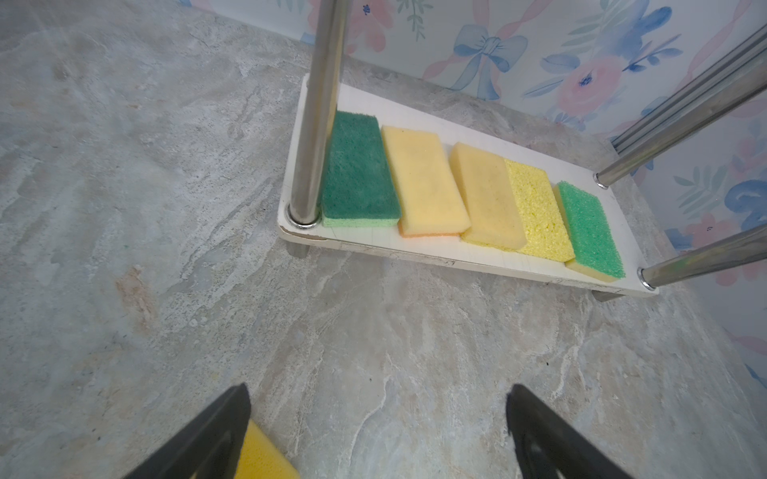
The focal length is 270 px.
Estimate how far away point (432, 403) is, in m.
0.265
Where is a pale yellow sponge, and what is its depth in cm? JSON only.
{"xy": [432, 206], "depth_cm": 25.6}
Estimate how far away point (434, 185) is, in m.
0.270
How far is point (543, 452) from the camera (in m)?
0.074
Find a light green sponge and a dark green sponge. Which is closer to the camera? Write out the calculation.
Light green sponge: at (597, 262), depth ≈ 31.3 cm
Dark green sponge: at (358, 200), depth ≈ 23.1 cm
Depths: 23.1 < 31.3
Closer to the camera: dark green sponge
